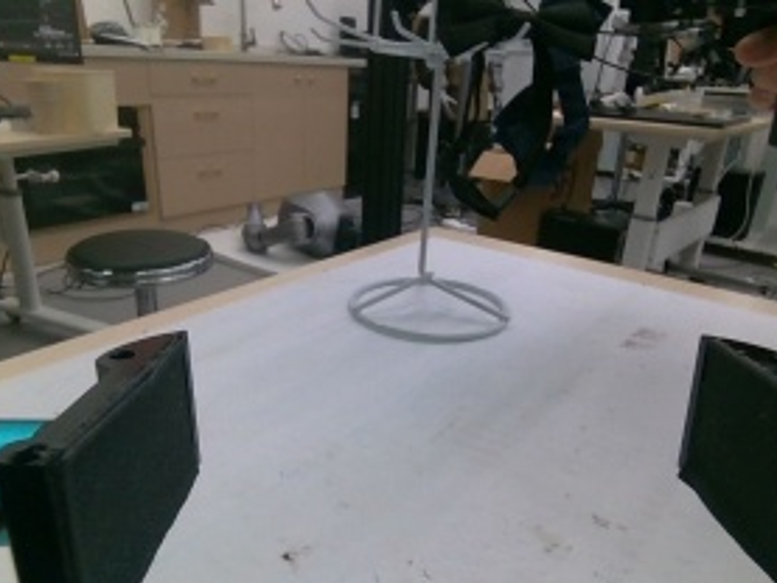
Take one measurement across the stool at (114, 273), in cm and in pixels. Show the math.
Physical span ≈ 27.0 cm
Edges: (68, 273), (200, 273)
Span in the image = 200 - 68 = 132 px
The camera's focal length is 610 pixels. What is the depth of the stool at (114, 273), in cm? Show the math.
Distance = focal length * physical span / span in the image = 610 * 27.0 / 132 = 124.8 cm
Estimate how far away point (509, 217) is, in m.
2.343
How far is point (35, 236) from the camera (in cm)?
249.4
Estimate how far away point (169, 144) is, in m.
2.783
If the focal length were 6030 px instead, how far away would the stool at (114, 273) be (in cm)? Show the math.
Distance = focal length * physical span / span in the image = 6030 * 27.0 / 132 = 1233.4 cm
